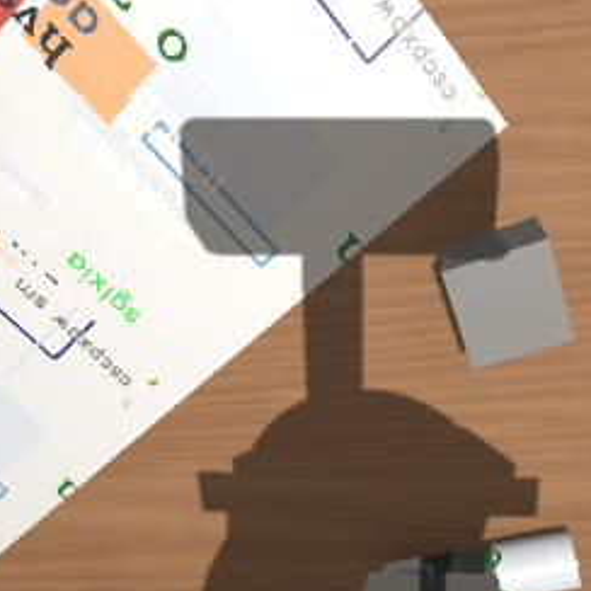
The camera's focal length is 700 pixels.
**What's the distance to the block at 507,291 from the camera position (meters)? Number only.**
0.187

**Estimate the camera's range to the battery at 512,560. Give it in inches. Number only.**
8.9

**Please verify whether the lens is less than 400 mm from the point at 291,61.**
yes

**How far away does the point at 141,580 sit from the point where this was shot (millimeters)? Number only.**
280

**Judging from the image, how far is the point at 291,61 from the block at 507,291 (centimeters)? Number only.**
8.9

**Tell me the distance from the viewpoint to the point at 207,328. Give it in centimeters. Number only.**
24.1

